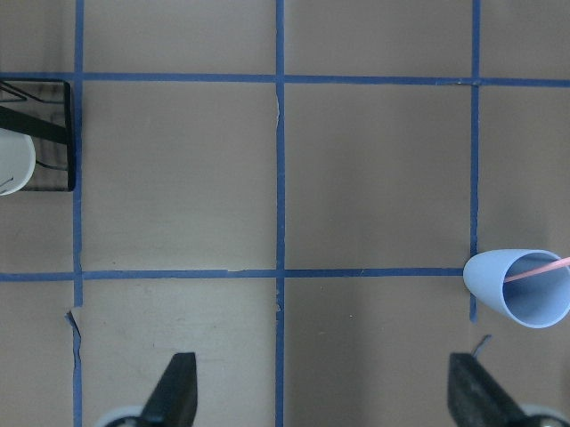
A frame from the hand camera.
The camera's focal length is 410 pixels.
The spot at (261, 313) sits 497 mm from the camera.
From the lens, the spot at (106, 375) is about 489 mm away.
In this image, the depth of the spot at (418, 334) is roughly 507 mm.
